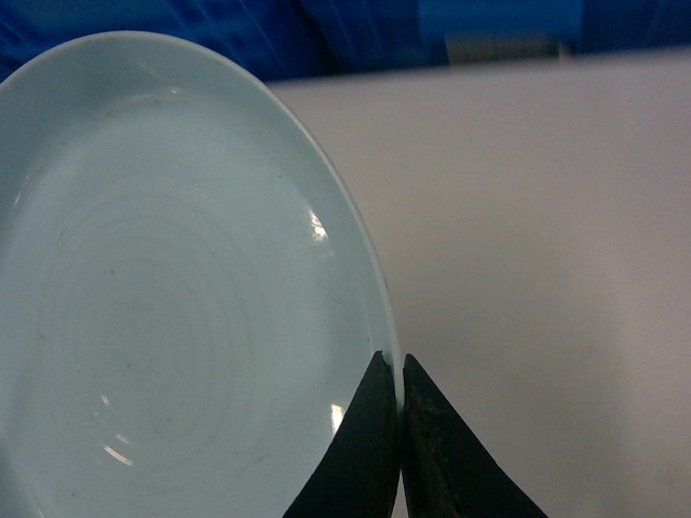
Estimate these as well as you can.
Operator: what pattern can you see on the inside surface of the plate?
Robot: faint concentric rings
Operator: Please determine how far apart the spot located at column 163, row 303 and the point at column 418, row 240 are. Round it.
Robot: Estimated: 0.16 m.
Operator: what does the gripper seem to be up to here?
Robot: it looks like it's gripping a pale round dish by its rim, or about to.
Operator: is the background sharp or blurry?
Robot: the background is blurry, especially the blue stuff along the top.
